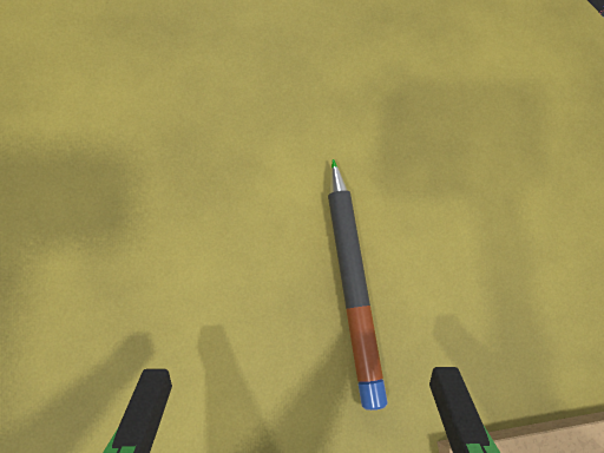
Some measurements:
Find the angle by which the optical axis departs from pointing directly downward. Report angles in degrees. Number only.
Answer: 16
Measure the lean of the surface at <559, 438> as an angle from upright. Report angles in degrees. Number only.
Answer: 90
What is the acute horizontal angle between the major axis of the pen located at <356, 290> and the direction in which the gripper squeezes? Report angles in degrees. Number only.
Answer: 82
